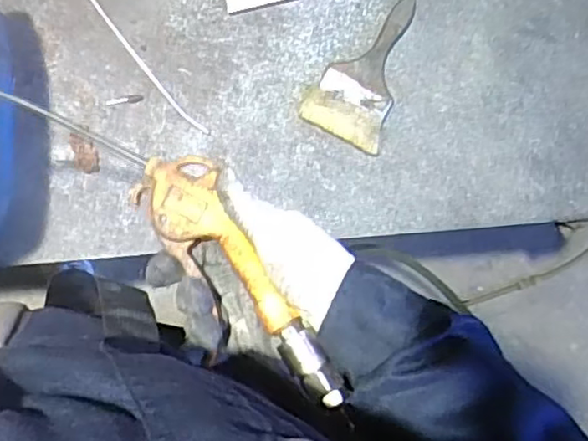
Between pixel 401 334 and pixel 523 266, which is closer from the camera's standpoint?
pixel 401 334

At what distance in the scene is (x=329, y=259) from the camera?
39.2 cm

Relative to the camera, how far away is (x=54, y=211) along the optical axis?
813 millimetres

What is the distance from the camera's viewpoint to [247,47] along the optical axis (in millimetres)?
825

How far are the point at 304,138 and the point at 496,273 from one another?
60.5cm

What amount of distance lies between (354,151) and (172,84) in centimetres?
24.0

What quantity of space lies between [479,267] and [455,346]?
94.9 cm

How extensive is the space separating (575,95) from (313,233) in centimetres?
58.8

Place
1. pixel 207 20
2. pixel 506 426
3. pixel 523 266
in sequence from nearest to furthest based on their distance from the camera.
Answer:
pixel 506 426
pixel 207 20
pixel 523 266

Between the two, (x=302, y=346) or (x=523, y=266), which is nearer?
(x=302, y=346)

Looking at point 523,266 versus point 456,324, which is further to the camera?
point 523,266

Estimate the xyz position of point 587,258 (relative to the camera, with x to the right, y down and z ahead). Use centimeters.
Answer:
(53.7, 6.9, 128.4)

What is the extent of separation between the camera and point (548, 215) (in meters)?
0.853

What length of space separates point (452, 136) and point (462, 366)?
0.532 meters

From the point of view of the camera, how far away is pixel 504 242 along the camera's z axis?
126.8 cm

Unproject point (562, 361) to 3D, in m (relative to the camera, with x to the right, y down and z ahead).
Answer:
(0.498, 0.262, 1.302)

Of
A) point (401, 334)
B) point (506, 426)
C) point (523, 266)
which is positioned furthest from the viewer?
point (523, 266)

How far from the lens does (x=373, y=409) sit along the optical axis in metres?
0.367

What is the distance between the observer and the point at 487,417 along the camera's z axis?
13.52 inches

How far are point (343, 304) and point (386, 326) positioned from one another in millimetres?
26

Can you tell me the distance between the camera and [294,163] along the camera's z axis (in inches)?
32.78

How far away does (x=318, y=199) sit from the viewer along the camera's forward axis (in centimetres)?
83.1

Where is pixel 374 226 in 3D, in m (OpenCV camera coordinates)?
(0.099, 0.007, 0.840)
